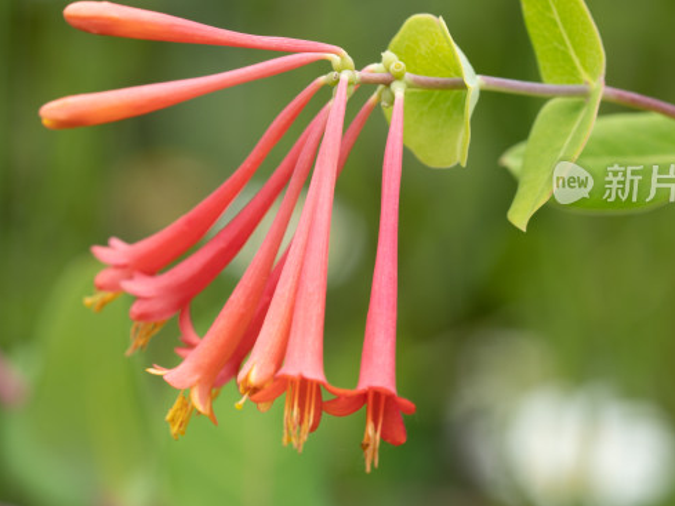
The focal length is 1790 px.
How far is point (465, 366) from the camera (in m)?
0.493
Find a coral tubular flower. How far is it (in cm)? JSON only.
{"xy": [272, 275], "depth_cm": 22.3}
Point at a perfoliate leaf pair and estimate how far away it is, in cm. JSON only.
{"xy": [556, 65], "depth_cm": 22.1}
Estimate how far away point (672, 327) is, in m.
0.476
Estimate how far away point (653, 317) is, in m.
0.457
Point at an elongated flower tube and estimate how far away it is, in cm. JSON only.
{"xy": [383, 317], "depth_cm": 21.1}
